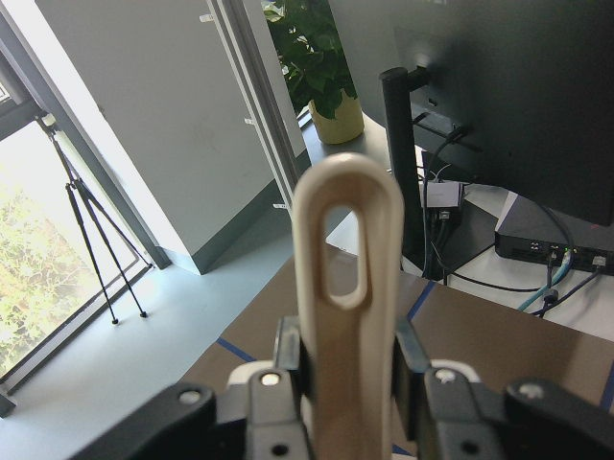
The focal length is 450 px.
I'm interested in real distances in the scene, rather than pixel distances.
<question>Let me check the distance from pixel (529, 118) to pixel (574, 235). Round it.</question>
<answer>about 0.24 m</answer>
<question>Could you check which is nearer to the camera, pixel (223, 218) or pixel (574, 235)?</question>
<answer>pixel (574, 235)</answer>
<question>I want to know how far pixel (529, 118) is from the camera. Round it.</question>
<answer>about 0.53 m</answer>
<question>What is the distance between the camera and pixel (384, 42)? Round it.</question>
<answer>about 0.68 m</answer>
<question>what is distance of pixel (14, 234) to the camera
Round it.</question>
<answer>about 1.74 m</answer>
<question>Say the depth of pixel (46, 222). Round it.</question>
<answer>about 1.82 m</answer>
